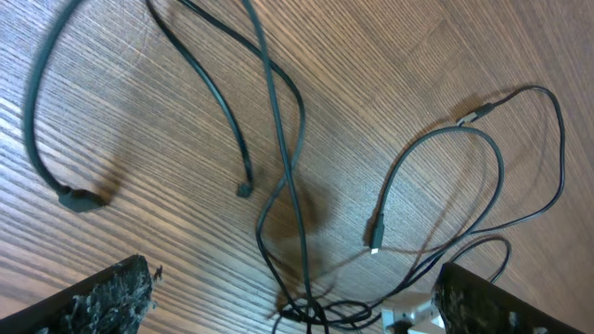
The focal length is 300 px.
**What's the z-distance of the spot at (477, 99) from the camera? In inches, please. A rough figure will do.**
10 in

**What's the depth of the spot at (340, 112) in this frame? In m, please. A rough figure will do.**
0.22 m

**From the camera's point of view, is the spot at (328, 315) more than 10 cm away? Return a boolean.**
true

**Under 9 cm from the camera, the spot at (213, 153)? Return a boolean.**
false

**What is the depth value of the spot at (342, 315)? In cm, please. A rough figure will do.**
31 cm

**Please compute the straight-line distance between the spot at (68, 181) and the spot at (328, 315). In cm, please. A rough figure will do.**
25 cm

